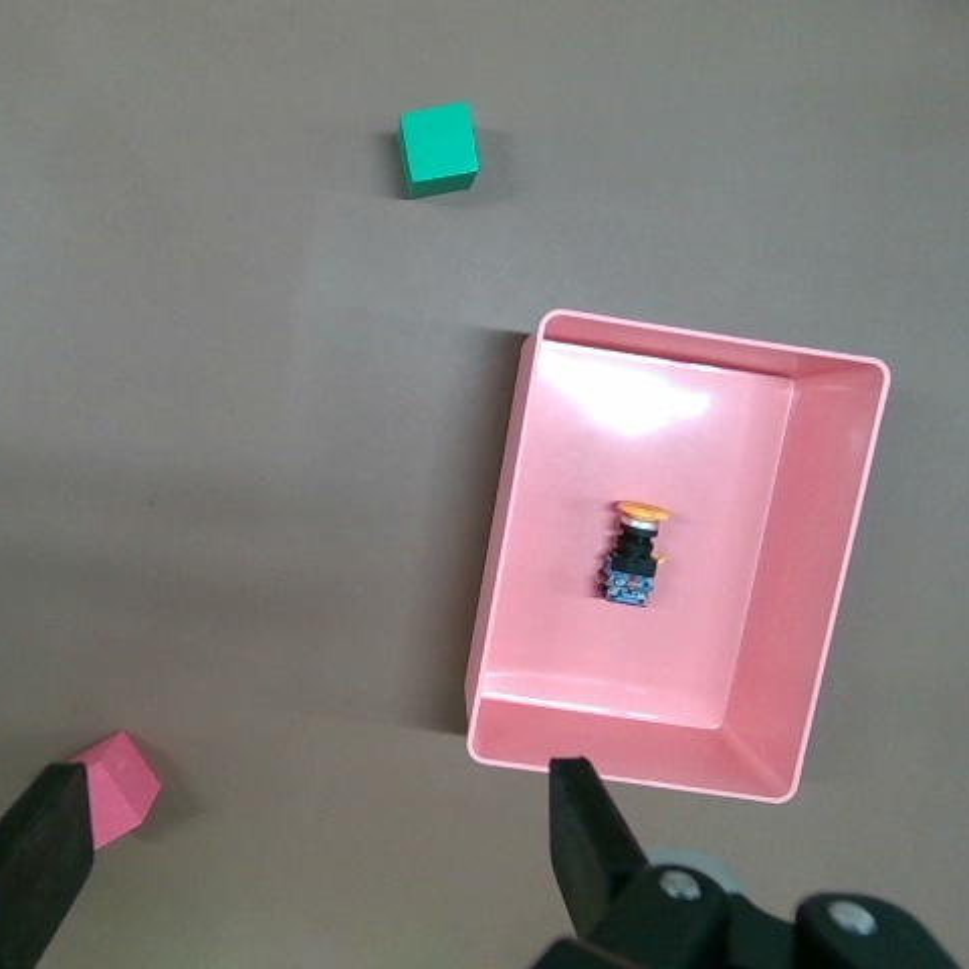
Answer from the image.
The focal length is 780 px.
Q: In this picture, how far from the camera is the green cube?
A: roughly 55.3 centimetres
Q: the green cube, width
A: roughly 5.1 centimetres
